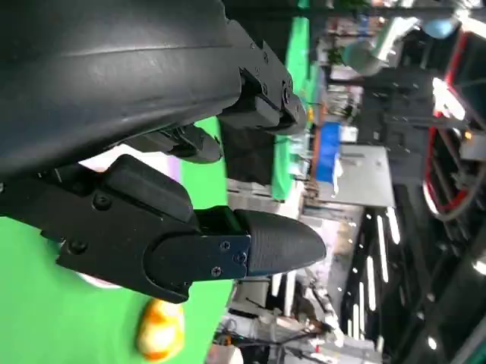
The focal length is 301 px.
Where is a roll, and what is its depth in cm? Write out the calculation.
Location: (160, 339)
Opposite edges: (137, 327), (185, 337)
Apparent size = sqrt((185 - 137)^2 + (337 - 327)^2) = 49 px
Real size: about 7.1 cm
Depth = focal length * real size / apparent size = 301 * 7.1 / 49 = 43.6 cm
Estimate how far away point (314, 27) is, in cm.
111.1
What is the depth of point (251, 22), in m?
0.876
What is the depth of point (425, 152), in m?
2.309
